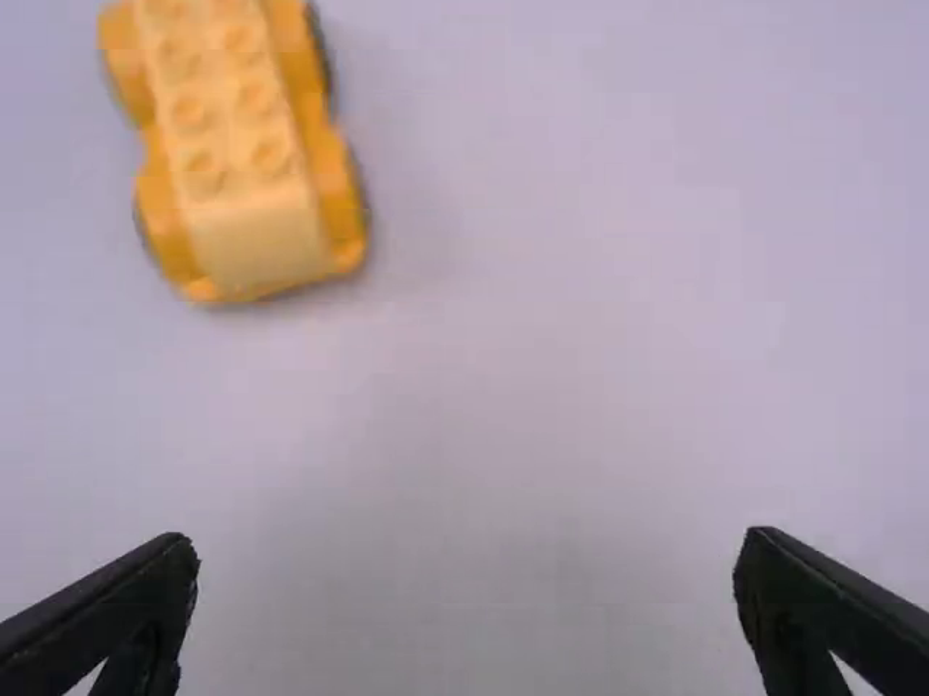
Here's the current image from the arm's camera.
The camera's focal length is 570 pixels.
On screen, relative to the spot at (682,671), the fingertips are higher.
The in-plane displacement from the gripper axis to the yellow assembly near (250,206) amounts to 5.6 centimetres left and 4.4 centimetres up.
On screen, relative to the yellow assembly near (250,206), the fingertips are lower.
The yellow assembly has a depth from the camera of 14.5 centimetres.
